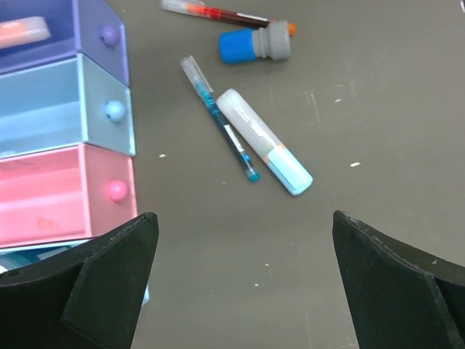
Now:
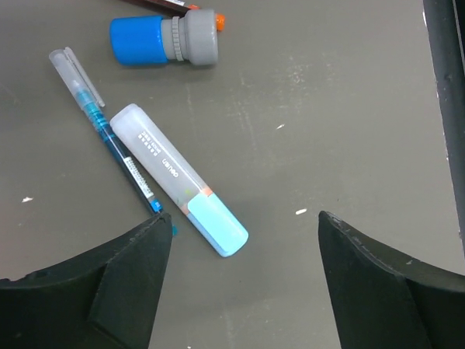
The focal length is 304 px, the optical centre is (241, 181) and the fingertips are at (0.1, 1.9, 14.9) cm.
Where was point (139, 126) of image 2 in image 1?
[235, 103]
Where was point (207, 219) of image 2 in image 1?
[281, 165]
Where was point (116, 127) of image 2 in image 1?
[220, 104]
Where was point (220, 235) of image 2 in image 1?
[290, 178]
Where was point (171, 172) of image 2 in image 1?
[256, 134]
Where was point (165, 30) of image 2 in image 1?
[254, 37]
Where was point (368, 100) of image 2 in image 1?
[411, 77]
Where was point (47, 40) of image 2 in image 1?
[178, 53]
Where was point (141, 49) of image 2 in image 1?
[238, 51]
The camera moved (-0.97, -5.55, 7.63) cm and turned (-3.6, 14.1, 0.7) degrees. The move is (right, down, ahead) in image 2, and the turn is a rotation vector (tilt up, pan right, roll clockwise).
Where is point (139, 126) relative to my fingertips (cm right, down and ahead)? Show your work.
Match in image 1: (235, 103)
Lens distortion: small
Without the rotation = (235, 103) rotated by (3.6, -14.1, -0.7) degrees = (156, 79)
Shift in y = 79 - 126 = -47 px
Pixels from centre = 79 - 181 = -102 px
Depth = (focal length × move down - pixels from centre × move ahead) / shift = (304 × (-5.55) - (-102) × 7.63) / (-47) = (-1687.2 - (-778.26)) / (-47) = -908.94 / (-47) = 19.3 cm
Right of the camera = (x - centre x) × depth / focal length = (139 - 241) × 19.3 / 304 = -6.5 cm
Down from the camera = (y - centre y) × depth / focal length = (126 - 181) × 19.3 / 304 = -3.5 cm
Offset = (right, down, depth) - fingertips = (-6.5, -3.5, 19.3) - (0.1, 1.9, 14.9) = (-6.6, -5.4, 4.4) cm
Would the fingertips close on that exact spot? no
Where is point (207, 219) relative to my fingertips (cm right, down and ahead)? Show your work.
Match in image 1: (281, 165)
Lens distortion: small
Without the rotation = (281, 165) rotated by (3.6, -14.1, -0.7) degrees = (205, 146)
Shift in y = 146 - 219 = -73 px
Pixels from centre = 146 - 181 = -35 px
Depth = (focal length × move down - pixels from centre × move ahead) / shift = (304 × (-5.55) - (-35) × 7.63) / (-73) = (-1687.2 - (-267.05)) / (-73) = -1420.15 / (-73) = 19.5 cm
Right of the camera = (x - centre x) × depth / focal length = (207 - 241) × 19.5 / 304 = -2.2 cm
Down from the camera = (y - centre y) × depth / focal length = (219 - 181) × 19.5 / 304 = 2.4 cm
Offset = (right, down, depth) - fingertips = (-2.2, 2.4, 19.5) - (0.1, 1.9, 14.9) = (-2.3, 0.5, 4.6) cm
Would the fingertips close on that exact spot? no
